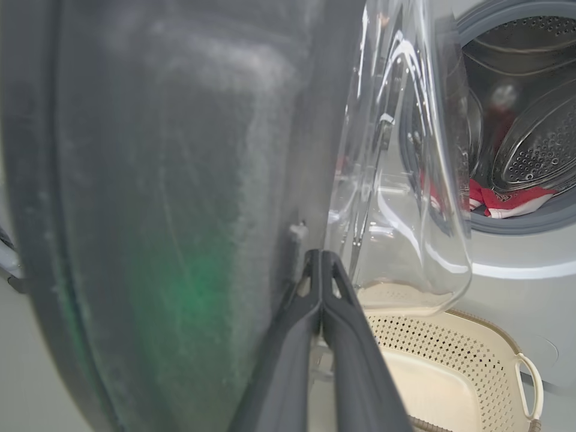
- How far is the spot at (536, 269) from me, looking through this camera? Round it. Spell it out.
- Sixteen inches
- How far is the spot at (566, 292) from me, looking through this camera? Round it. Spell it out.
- Sixteen inches
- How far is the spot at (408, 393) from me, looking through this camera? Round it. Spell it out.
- Twenty inches
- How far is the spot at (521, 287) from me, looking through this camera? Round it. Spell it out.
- Seventeen inches
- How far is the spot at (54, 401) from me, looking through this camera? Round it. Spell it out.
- Twenty inches
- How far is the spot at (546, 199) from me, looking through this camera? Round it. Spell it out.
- Sixteen inches
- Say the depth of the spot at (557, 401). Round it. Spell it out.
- Nineteen inches
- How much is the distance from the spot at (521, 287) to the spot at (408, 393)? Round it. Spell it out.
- Eleven inches
